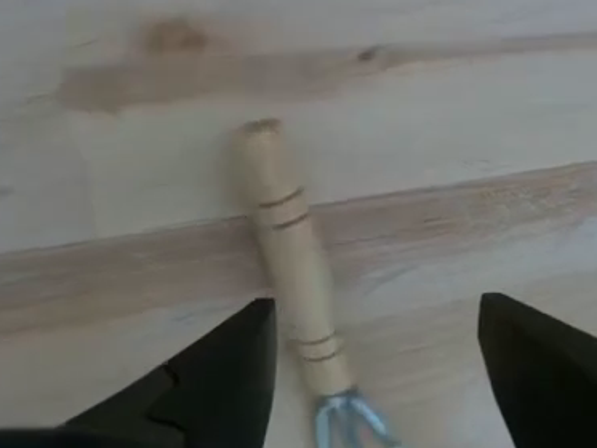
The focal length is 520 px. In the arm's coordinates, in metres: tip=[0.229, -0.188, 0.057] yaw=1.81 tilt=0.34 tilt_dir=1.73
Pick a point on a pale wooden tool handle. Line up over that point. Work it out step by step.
Pale wooden tool handle: at (292, 248)
Where the gripper would land: (286, 207)
Error right in the picture: about 0.002 m
Error up in the picture: about -0.014 m
Picture right, in the arm's axes = (cos(yaw), sin(yaw)) = (cos(1.81), sin(1.81)) = (-0.237, 0.972)
Picture up, in the arm's axes = (-sin(yaw), cos(yaw)) = (-0.972, -0.237)
Move = error right * picture right + error up * picture up = 0.002 * (-0.237, 0.972) + (-0.014) * (-0.972, -0.237) = (0.013, 0.005) m
Target = tip + move = (0.229, -0.188) + (0.013, 0.005) = (0.242, -0.183) m
Length of the move = sqrt(0.013^2 + 0.005^2) = 0.014 m
Lined up before the move (within 0.02 m)? 0.014 < 0.02, so yes
